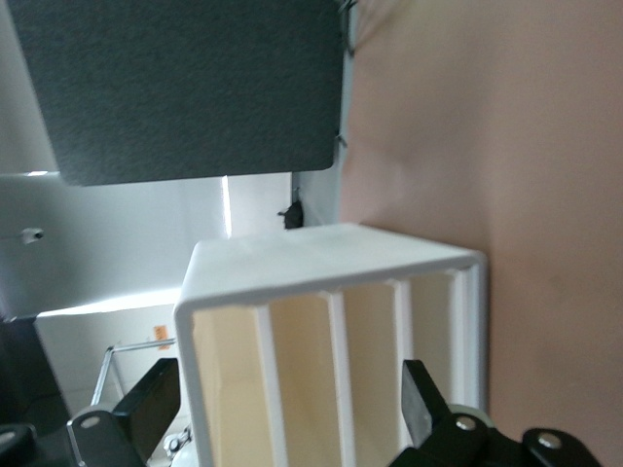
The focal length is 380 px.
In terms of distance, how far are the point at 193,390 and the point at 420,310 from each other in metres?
0.22

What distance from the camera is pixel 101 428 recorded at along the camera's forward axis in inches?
3.98

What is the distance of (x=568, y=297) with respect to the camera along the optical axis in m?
0.29

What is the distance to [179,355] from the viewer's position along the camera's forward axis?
302mm

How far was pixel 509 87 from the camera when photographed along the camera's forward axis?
323 mm

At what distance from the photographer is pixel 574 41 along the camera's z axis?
0.862 ft

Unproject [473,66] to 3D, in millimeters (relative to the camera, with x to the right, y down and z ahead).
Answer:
(154, -166, 363)

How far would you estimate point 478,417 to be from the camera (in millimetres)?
111

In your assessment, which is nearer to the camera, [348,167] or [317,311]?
[317,311]

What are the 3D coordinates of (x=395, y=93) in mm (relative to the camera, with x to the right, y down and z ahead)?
(112, -199, 519)

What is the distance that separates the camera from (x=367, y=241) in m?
0.48

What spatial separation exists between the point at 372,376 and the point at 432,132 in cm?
28.2

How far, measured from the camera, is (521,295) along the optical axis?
33.4 cm

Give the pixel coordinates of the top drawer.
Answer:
(229, 388)

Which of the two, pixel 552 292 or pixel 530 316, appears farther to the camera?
pixel 530 316

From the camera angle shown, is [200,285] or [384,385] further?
[384,385]

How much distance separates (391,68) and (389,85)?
22mm

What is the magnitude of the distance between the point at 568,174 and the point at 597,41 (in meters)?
0.09
